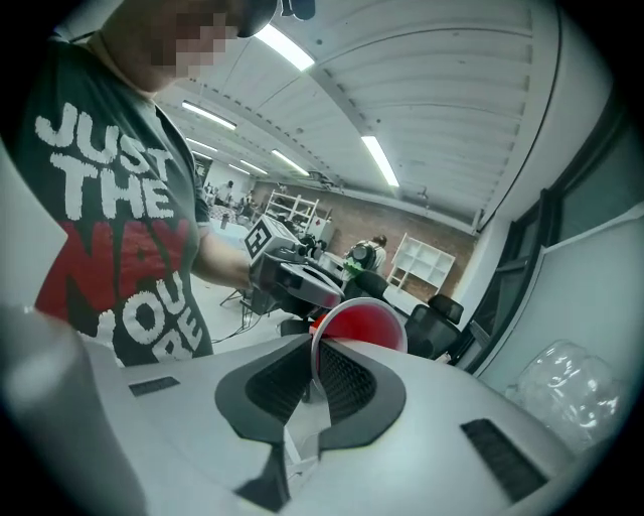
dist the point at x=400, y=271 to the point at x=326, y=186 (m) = 3.08
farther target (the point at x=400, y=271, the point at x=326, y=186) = point at x=326, y=186
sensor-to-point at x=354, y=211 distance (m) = 3.82
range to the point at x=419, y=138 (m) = 1.36
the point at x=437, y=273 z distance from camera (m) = 2.47
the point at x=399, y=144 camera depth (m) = 1.65
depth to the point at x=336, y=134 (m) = 2.02
